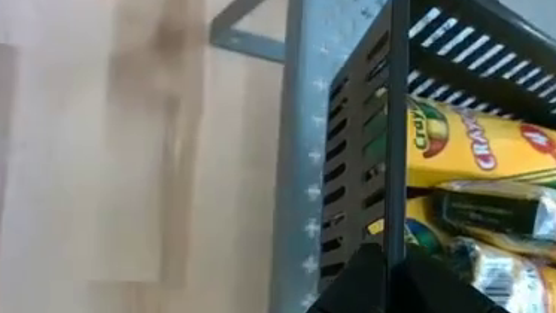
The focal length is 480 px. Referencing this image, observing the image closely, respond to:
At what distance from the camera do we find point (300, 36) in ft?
0.72

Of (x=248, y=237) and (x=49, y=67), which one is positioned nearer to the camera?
(x=49, y=67)

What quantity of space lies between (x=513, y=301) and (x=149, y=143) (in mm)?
245

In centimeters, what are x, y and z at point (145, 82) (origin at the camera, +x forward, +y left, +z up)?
(32.4, 8.1, 4.5)

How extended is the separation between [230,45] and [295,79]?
0.15 metres

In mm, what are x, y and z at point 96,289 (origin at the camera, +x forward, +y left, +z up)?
(299, 105, -79)

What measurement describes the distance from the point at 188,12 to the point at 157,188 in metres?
0.12

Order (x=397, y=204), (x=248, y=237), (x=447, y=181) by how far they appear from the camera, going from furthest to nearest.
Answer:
(x=248, y=237) > (x=447, y=181) > (x=397, y=204)

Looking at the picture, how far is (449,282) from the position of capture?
0.259ft

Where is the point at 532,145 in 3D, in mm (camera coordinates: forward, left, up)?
(154, -86, 4)

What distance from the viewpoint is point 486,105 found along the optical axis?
0.17 meters

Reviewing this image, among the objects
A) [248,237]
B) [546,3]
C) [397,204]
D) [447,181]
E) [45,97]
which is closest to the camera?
[397,204]

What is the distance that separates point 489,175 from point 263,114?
23.1 cm

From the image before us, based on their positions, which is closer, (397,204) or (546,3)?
(397,204)

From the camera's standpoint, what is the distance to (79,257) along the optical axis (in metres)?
0.30

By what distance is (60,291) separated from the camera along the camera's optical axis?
11.42 inches

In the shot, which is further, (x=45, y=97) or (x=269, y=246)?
(x=269, y=246)

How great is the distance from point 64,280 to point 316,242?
0.525 feet

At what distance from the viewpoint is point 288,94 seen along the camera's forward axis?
0.22 metres

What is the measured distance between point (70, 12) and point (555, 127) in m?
0.27

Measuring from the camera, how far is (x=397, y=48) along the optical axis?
4.56 inches

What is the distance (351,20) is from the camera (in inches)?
9.20

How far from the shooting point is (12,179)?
0.29 meters
